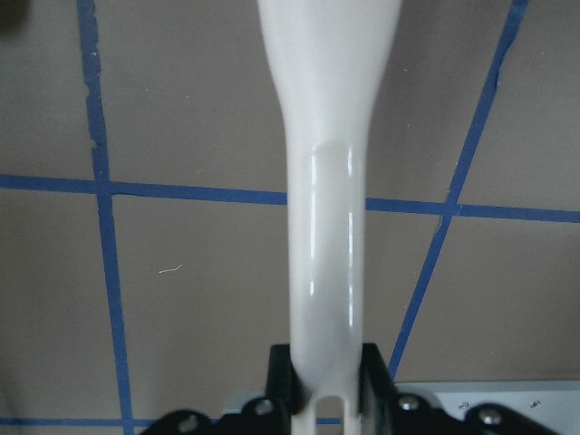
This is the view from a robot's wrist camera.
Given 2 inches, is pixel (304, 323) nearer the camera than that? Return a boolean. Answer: False
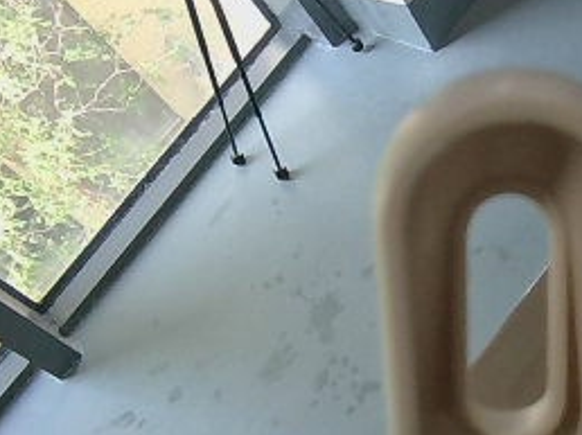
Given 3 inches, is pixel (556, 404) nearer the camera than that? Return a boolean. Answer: False
